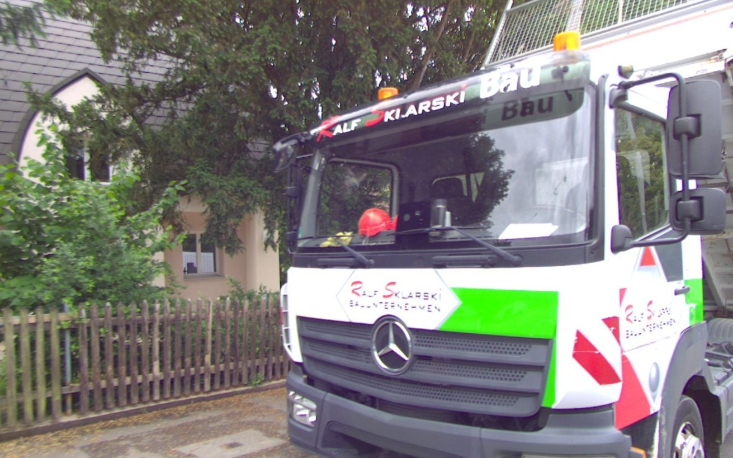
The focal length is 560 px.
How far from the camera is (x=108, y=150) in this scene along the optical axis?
26.7 feet

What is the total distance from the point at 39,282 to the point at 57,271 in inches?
17.8

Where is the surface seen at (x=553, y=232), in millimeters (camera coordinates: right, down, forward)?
(851, 16, 2581)

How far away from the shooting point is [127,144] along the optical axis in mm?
7514

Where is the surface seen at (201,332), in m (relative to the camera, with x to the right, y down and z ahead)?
(-1.68, 1.01, 5.52)

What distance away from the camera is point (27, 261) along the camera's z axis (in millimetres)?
5567

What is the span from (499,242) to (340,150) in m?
1.61

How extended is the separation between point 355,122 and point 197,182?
3.63 m

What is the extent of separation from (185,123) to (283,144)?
424cm

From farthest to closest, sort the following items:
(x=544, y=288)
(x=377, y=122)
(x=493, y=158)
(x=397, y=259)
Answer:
(x=493, y=158)
(x=377, y=122)
(x=397, y=259)
(x=544, y=288)

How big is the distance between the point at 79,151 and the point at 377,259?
6.59 m

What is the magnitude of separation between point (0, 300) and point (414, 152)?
4.02 meters

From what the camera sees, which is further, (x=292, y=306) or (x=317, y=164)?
(x=317, y=164)

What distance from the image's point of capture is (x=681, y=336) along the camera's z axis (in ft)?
17.8

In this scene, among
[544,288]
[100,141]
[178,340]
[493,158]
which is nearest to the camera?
[544,288]

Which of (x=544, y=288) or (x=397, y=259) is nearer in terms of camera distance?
(x=544, y=288)

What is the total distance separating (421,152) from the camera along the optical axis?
4862 mm

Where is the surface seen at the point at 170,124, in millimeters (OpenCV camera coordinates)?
(-2987, -1523, 8392)

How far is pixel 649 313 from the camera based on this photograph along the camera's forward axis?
700 centimetres

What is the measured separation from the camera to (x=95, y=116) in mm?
7422

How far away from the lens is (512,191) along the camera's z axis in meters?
4.17

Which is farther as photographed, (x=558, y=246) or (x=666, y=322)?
(x=666, y=322)

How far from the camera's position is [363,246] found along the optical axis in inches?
128
